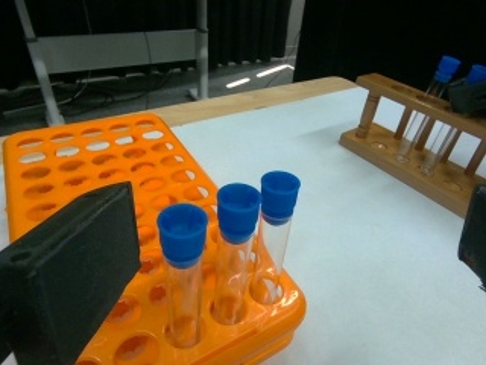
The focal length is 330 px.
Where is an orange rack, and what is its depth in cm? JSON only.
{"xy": [64, 160], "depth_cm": 24.5}
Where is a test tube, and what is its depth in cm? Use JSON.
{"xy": [280, 183], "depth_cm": 14.1}
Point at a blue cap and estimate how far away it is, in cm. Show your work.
Location: (239, 196)
Opposite edges: (239, 183), (239, 242)
Size in the image = 242 − 183 = 59 px
Actual size ≈ 2.2 cm
Depth = focal length × actual size / size in the image = 330 × 2.2 / 59 = 12.3 cm
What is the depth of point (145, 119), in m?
0.309
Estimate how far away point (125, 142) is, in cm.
32.0
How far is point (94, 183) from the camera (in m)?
0.228
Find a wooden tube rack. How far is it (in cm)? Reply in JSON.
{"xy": [371, 140], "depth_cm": 39.4}
